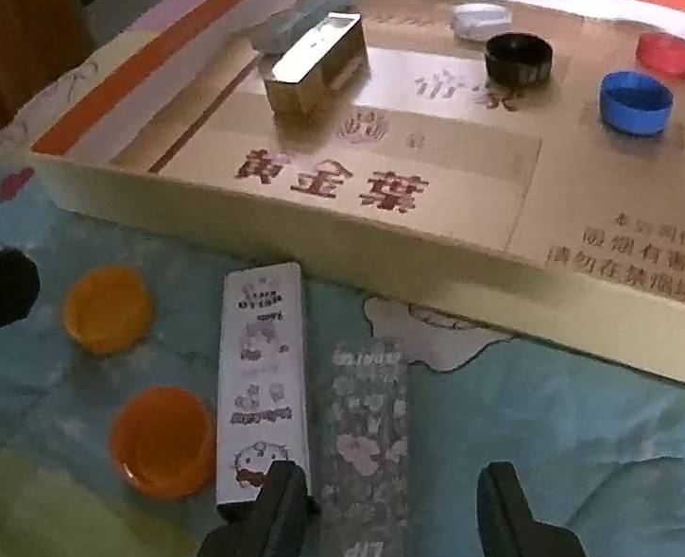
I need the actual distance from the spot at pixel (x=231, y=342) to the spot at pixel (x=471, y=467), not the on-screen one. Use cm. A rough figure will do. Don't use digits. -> eight centimetres
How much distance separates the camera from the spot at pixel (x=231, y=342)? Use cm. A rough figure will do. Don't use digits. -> seventeen centimetres
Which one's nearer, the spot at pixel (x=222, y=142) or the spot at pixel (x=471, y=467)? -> the spot at pixel (x=471, y=467)
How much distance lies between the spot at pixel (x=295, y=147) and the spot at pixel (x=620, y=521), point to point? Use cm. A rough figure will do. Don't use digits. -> eighteen centimetres
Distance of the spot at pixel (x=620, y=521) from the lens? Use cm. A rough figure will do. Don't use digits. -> twelve centimetres
